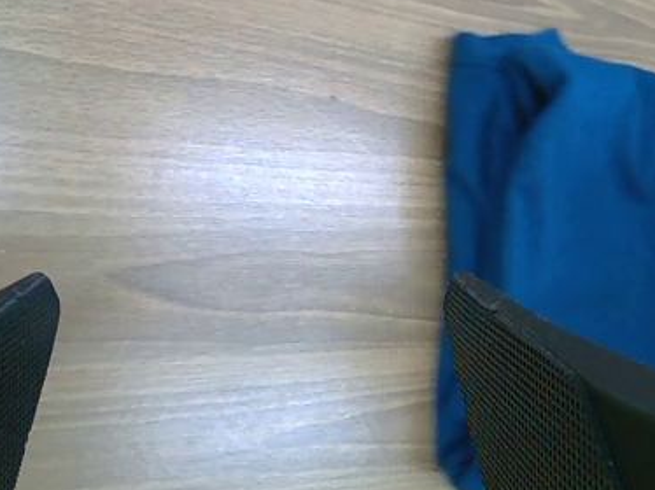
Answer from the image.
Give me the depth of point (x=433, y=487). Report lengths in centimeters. 33.2 centimetres.
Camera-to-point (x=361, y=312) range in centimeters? 30.9 centimetres.
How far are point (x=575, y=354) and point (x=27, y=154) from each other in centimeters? 20.4 centimetres.
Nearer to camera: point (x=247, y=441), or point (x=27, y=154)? Point (x=27, y=154).
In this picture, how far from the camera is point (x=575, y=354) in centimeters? 10.1 centimetres.
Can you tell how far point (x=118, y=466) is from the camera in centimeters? 25.9 centimetres.
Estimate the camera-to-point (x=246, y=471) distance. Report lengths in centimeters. 28.5 centimetres.
